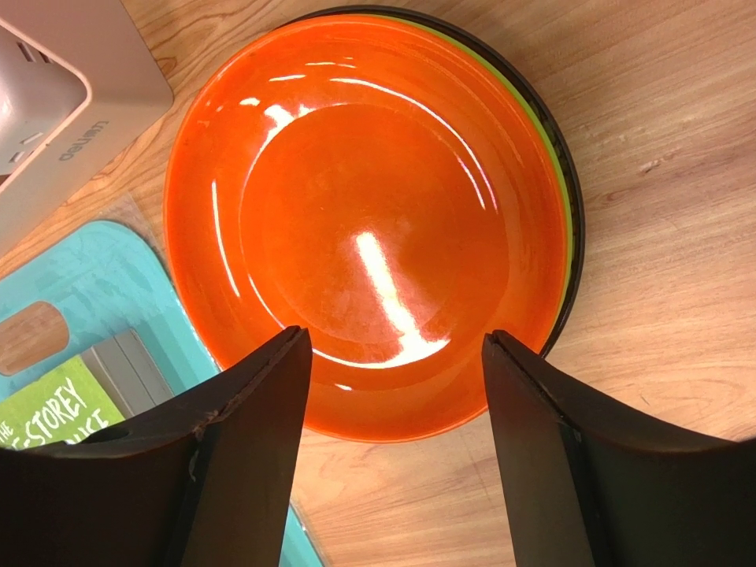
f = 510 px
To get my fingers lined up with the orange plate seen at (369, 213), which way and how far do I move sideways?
Left: 0.3 inches.
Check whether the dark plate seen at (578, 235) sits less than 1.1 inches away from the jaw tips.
No.
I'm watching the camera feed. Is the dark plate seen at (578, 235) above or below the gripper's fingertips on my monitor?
Above.
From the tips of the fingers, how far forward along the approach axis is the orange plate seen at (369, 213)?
2.4 inches.
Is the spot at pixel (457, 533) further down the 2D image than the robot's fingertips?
Yes.
